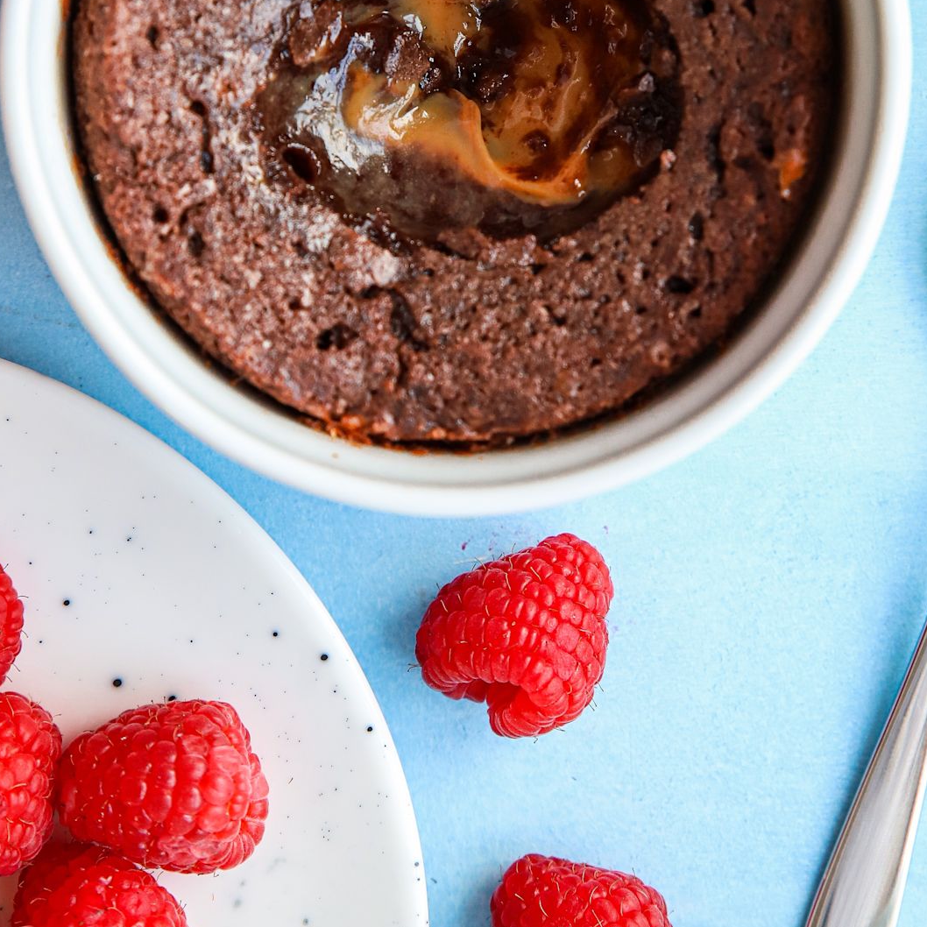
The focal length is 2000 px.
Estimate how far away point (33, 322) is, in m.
0.234
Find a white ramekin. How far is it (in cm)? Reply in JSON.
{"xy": [50, 98], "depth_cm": 19.7}
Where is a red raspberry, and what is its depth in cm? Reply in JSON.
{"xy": [167, 788], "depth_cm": 21.7}
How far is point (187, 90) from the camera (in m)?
0.202
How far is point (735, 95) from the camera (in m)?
0.203
